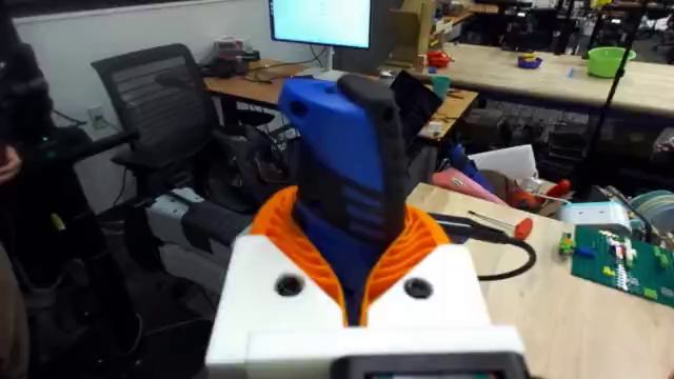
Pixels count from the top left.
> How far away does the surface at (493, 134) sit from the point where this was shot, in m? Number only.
2.537
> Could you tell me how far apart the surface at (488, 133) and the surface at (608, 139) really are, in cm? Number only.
66.2
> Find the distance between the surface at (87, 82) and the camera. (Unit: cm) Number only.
188.4
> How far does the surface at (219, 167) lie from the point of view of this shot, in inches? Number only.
61.7
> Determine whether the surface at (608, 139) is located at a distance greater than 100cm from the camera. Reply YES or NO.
YES
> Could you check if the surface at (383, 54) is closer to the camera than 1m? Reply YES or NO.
NO
